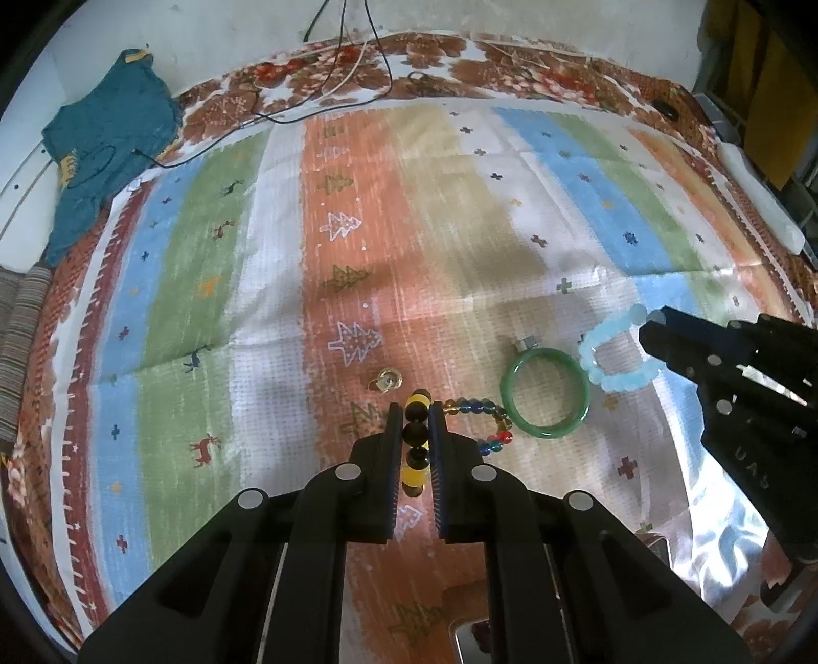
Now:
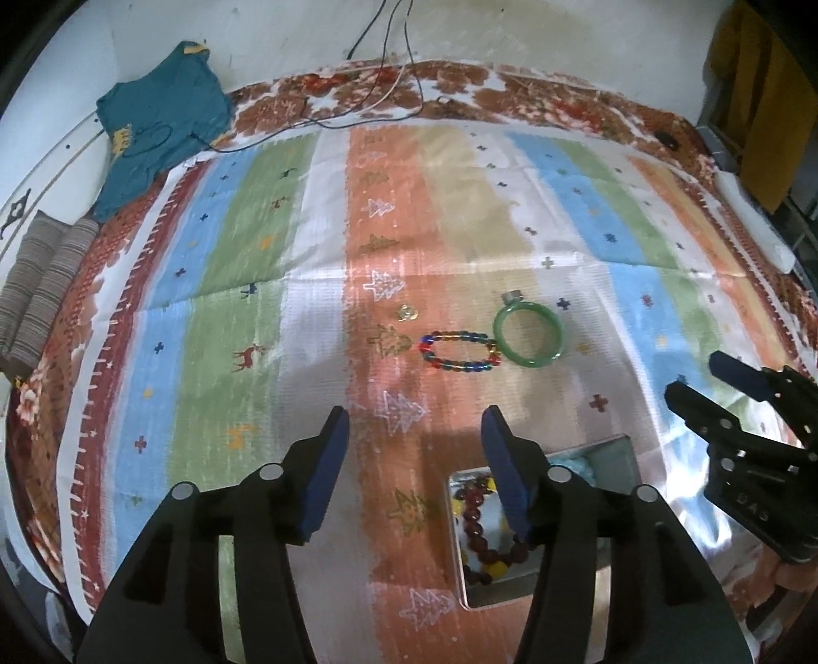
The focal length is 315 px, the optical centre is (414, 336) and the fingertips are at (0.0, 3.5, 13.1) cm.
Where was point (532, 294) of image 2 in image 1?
[549, 334]
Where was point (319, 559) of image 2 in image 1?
out of view
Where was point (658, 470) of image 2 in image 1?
[685, 532]
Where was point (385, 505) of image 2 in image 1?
[386, 621]
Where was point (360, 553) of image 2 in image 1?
out of view
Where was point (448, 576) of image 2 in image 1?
out of view
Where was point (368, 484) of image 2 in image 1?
[365, 604]
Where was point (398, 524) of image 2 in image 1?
[403, 637]
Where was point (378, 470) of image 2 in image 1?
[373, 588]
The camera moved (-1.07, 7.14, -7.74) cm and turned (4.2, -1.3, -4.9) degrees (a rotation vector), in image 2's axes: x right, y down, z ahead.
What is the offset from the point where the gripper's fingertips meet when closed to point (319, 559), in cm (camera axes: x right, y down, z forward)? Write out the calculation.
In image 1: out of view, so can't triangulate
Depth by eye ≈ 18.2 cm
Right of the camera ≈ -7.1 cm
Down from the camera ≈ 16.5 cm
From the fingertips = (right, down, depth) - fingertips = (-7.1, 16.5, 18.2) - (0.0, 3.5, 13.1) = (-7.1, 13.0, 5.1) cm
If I closed now, would that point be between the fingertips? no
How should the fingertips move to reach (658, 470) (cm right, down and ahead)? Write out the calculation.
In image 1: (685, 532)
Lens distortion: too large to triangulate
Depth by eye ≈ 21.1 cm
Right of the camera ≈ 23.1 cm
Down from the camera ≈ 12.7 cm
From the fingertips = (right, down, depth) - fingertips = (23.1, 12.7, 21.1) - (0.0, 3.5, 13.1) = (23.1, 9.2, 8.0) cm
If I closed now, would that point be between the fingertips? no
